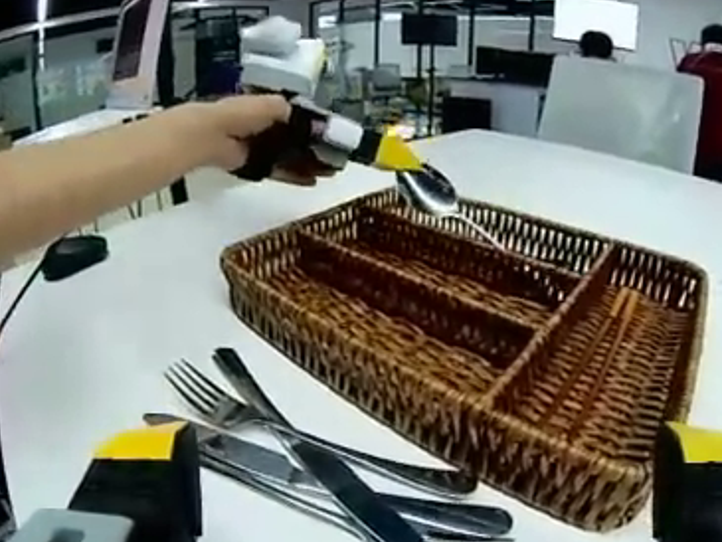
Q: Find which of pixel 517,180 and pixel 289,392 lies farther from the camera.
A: pixel 517,180
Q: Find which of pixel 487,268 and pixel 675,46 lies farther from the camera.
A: pixel 675,46
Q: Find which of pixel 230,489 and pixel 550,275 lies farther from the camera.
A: pixel 550,275
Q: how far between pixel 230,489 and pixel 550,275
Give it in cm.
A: 28.0cm
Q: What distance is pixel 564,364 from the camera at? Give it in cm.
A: 26.6cm
